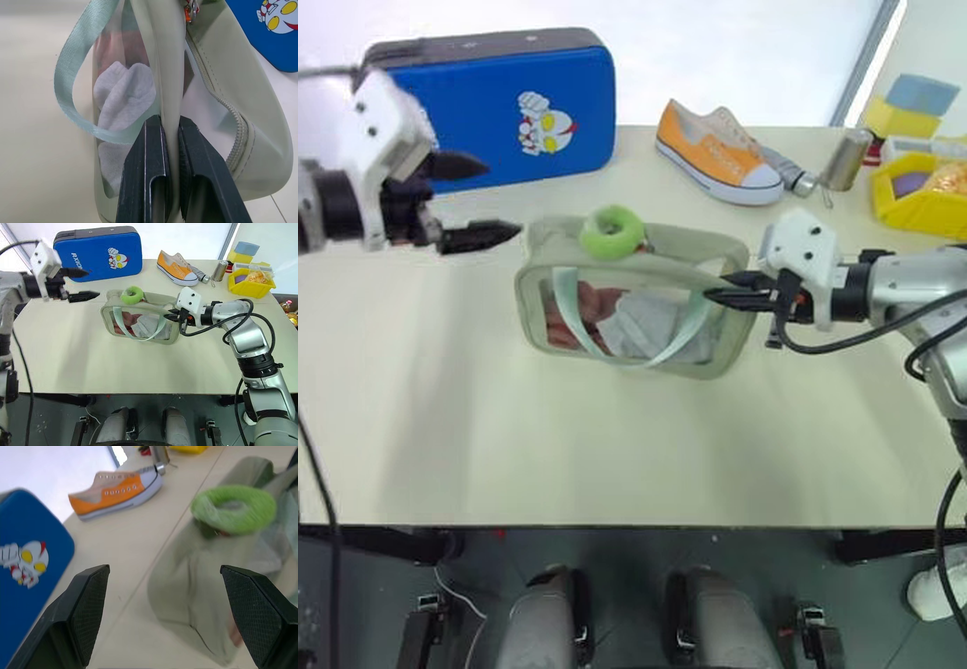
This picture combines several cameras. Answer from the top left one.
<question>Tell me the distance from the viewpoint to the spot at pixel column 210, row 72. Tell me briefly.</question>
<answer>It's 111 millimeters away.</answer>
<question>Guess how far the spot at pixel column 237, row 94 is from the lens. Tell me briefly.</question>
<answer>Its depth is about 107 millimeters.</answer>
<question>How far off is the spot at pixel column 201, row 37 from whoever took this picture? Tell me briefly.</question>
<answer>Roughly 118 millimeters from the viewpoint.</answer>
<question>what is distance of the spot at pixel column 252, row 173 to the camera
Tell me briefly.</question>
<answer>Somewhere near 78 millimeters.</answer>
